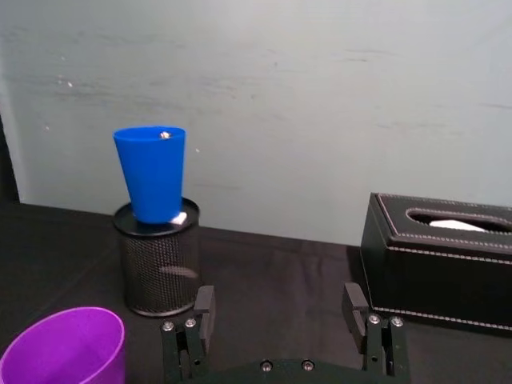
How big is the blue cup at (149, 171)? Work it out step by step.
Physical size ≈ 9.4 cm
Endpoints: (149, 126), (149, 223)
Size in pixels = 223 - 126 = 97 px
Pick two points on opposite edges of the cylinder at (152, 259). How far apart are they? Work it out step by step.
Physical size ≈ 7.3 cm
Endpoints: (121, 262), (199, 255)
Size in pixels = √((199 - 121)² + (262 - 255)²) = 78 px
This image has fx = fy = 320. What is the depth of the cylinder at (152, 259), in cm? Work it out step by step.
Depth = focal length × physical size / size in pixels = 320 × 7.3 / 78 = 29.9 cm
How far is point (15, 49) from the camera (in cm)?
75.7
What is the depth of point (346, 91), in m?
0.677
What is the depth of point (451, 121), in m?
0.666
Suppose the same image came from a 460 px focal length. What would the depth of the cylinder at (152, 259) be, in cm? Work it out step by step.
Depth = focal length × physical size / size in pixels = 460 × 7.3 / 78 = 43.1 cm
